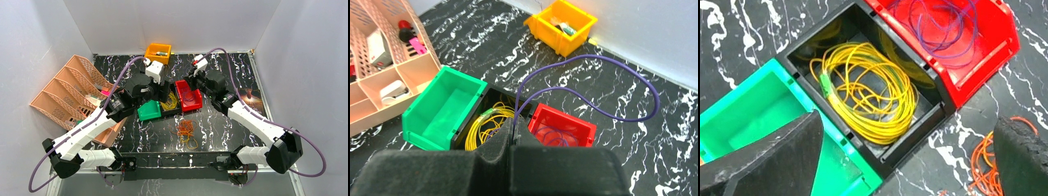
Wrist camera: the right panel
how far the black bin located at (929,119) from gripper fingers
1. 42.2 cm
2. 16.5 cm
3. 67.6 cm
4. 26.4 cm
4
